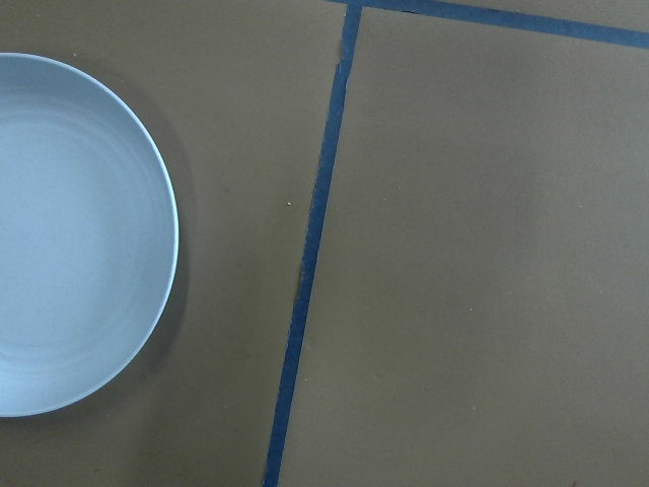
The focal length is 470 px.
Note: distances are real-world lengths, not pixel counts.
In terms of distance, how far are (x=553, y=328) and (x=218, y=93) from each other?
0.881ft

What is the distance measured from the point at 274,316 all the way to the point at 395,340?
82mm

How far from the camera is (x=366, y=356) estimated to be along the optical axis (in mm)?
310

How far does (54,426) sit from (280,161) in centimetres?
23.8

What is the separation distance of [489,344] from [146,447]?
9.44 inches

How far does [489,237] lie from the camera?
30.6 cm

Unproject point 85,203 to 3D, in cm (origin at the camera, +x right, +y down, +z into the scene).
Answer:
(-16.0, -2.6, 31.3)

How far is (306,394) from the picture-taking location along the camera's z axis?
0.312 meters

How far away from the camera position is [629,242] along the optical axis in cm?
30.2

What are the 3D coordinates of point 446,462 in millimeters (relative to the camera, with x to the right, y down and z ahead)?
(80, 145, 308)

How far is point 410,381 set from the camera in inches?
12.17

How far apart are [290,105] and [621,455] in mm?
315

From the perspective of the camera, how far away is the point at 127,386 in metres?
0.318

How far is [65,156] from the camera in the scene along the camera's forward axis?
1.027 ft

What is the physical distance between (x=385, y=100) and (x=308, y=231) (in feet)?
0.327

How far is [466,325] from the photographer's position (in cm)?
30.7

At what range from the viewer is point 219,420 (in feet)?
1.033

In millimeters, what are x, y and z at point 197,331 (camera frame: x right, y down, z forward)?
(-86, 60, 315)
